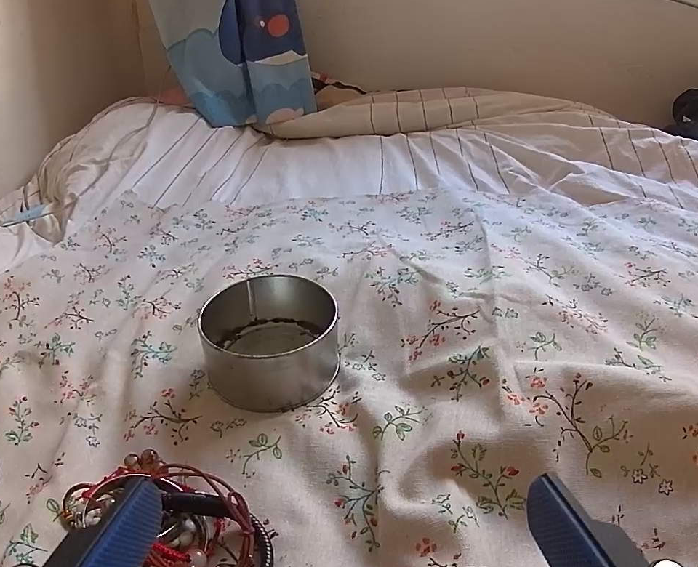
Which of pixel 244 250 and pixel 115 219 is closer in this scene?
pixel 244 250

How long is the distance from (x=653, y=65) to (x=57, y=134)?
147.6cm

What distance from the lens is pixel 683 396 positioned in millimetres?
198

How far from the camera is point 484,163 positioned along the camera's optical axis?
70.0 cm

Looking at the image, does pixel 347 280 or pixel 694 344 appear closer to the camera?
pixel 694 344

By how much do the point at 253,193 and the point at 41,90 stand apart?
65.8cm

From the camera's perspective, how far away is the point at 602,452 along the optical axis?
0.204 m

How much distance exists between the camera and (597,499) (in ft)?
0.621

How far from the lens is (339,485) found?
22.8cm

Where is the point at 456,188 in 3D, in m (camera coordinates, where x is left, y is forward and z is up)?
(-0.145, 0.594, 0.133)

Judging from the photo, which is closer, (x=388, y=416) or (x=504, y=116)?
(x=388, y=416)

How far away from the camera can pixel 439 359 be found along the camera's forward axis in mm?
291

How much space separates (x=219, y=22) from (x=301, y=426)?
3.077ft

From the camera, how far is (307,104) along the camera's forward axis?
3.207 ft

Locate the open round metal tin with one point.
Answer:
(269, 342)

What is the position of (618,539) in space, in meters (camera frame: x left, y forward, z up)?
(-0.057, 0.069, -0.050)

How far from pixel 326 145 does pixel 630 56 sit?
2.686ft

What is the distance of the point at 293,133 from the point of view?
96.6 cm
